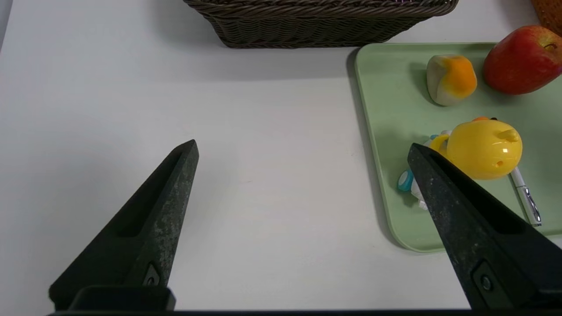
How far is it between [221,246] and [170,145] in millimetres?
126

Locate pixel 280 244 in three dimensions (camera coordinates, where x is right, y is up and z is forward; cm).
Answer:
(0.0, -8.8, 29.3)

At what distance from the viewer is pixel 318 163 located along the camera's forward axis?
0.327 m

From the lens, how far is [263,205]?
0.305 meters

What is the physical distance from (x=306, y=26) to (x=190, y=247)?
0.269 metres

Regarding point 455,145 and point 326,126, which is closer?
point 455,145

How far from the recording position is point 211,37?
0.370 m

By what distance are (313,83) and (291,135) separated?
3.17 inches

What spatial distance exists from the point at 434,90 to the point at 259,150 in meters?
0.233

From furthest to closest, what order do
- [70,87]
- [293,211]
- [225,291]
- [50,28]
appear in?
[50,28]
[70,87]
[293,211]
[225,291]

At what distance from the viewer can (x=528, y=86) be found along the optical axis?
34.2cm

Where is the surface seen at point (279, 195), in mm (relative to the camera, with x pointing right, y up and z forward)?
(-1, -39, 310)

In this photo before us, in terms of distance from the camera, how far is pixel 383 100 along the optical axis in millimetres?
361

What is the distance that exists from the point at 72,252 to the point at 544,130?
0.575 meters

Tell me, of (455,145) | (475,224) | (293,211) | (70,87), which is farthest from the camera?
(70,87)

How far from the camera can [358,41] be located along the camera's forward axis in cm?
37.4

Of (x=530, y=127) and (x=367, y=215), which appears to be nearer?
(x=367, y=215)

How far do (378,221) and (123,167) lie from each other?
0.930 feet

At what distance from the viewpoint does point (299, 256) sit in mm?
291

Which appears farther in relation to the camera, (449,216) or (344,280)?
(344,280)

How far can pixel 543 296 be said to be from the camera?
0.063 metres

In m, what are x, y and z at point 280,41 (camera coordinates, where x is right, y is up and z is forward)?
(0.000, 0.149, 0.356)

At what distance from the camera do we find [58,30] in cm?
35.2
